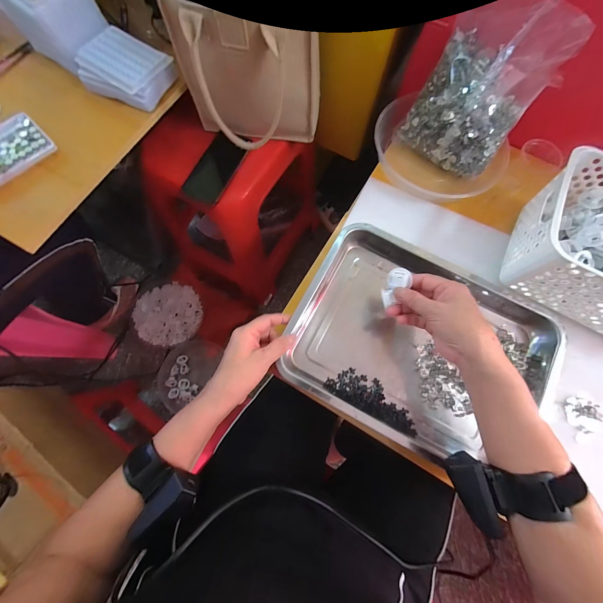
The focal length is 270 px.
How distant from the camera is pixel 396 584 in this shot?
1.137 ft

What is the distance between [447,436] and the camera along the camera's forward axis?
385 mm

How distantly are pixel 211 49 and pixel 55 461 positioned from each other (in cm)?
72.5

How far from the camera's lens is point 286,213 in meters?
1.113

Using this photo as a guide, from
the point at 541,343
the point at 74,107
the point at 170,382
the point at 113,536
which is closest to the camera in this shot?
the point at 113,536

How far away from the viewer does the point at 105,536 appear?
0.262 metres

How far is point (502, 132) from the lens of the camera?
0.439 metres

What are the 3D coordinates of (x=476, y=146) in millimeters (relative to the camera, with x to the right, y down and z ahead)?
(298, -265, 459)

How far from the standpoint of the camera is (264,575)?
0.229 metres

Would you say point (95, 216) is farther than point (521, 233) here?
Yes

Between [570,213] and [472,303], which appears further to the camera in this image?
[570,213]

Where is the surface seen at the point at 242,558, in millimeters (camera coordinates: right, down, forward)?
(-51, 222, 233)

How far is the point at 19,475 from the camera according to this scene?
1.496ft

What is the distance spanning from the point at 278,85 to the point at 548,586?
67.3 centimetres

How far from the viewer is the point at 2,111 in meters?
0.531

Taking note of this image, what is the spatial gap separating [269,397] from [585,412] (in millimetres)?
483

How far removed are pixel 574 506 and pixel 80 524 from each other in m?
0.470

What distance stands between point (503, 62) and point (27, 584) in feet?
2.614

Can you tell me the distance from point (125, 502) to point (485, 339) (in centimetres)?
41.7

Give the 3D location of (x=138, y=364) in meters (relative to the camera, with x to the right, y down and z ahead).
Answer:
(-0.619, 0.241, 1.025)

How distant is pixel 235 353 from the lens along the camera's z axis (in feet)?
1.116

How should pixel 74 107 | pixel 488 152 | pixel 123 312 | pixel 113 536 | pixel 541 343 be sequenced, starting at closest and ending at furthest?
pixel 113 536
pixel 541 343
pixel 488 152
pixel 74 107
pixel 123 312

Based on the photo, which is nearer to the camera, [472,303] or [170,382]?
[472,303]
